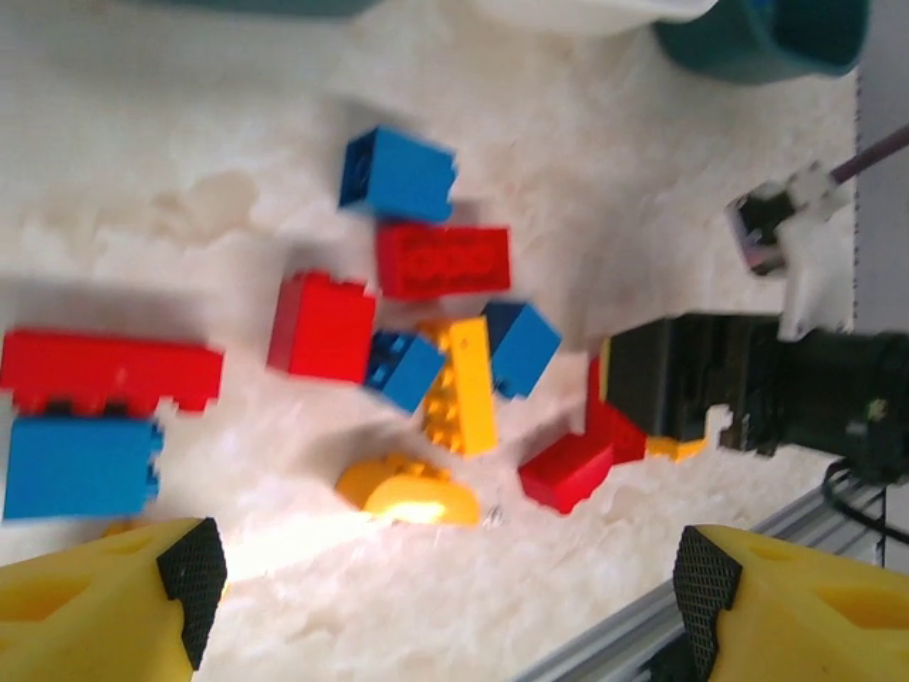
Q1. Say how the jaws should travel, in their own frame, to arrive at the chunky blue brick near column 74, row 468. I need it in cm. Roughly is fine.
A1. left by 12, then down by 4, then forward by 7

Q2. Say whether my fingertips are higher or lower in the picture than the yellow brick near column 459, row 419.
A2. lower

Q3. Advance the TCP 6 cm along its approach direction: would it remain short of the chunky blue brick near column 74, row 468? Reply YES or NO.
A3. YES

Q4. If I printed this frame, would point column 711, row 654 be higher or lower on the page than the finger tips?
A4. lower

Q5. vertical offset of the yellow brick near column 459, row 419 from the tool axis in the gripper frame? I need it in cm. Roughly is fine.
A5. down by 7

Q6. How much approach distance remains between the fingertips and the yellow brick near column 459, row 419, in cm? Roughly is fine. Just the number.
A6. 15

